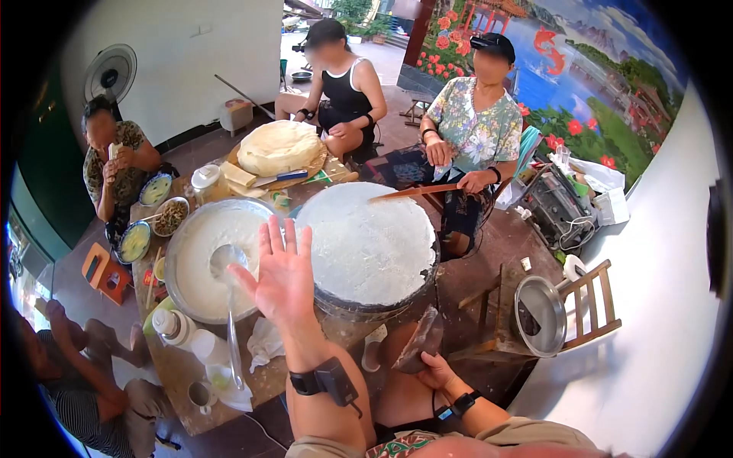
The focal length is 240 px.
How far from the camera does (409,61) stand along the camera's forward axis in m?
2.412

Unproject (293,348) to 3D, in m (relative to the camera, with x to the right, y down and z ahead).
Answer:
(-0.101, 0.146, 0.278)

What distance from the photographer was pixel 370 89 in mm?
992

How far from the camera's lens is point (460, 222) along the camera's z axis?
0.879 metres

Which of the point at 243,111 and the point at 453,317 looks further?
the point at 243,111

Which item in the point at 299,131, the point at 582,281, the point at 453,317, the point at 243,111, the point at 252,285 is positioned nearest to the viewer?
the point at 252,285

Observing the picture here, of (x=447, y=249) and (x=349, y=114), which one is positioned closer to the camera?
(x=447, y=249)

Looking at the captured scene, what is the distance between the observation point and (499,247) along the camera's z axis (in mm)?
1439

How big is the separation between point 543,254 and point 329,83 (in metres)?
1.884

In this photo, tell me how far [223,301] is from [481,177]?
88.2cm

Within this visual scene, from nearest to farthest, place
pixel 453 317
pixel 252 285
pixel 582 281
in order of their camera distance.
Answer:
pixel 252 285 < pixel 582 281 < pixel 453 317

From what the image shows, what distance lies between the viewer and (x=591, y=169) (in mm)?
1197

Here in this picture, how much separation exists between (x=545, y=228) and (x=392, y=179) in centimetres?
141.1

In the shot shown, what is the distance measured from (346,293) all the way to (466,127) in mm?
771

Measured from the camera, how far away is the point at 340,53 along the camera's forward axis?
825 mm

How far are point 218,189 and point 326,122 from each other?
0.920 meters

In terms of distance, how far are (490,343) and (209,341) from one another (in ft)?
2.797

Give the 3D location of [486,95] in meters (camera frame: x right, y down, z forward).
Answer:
(0.455, -0.555, 0.703)

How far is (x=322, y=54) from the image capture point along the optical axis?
871 mm

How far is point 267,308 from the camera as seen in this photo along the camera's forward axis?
0.891 ft

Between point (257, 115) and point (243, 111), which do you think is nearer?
point (243, 111)

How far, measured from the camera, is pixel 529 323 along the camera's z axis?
25.39 inches

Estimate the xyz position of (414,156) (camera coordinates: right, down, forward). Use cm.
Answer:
(19.9, -35.9, 97.3)
